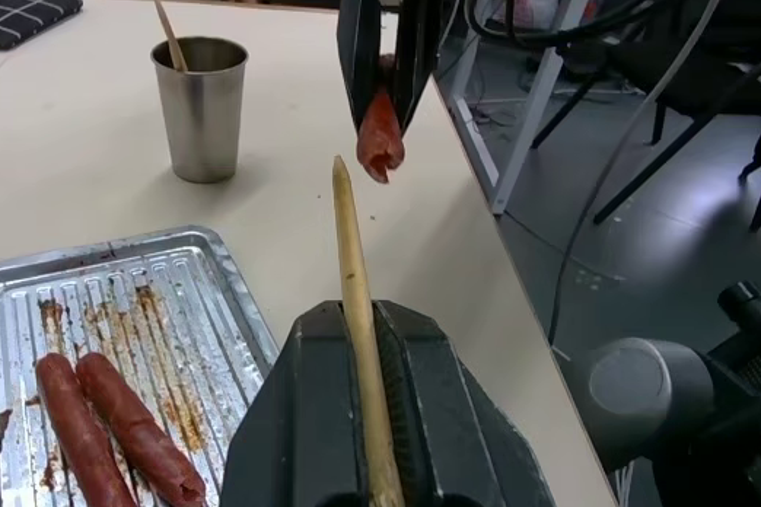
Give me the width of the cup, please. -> 5.0 cm
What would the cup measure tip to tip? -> 9.8 cm
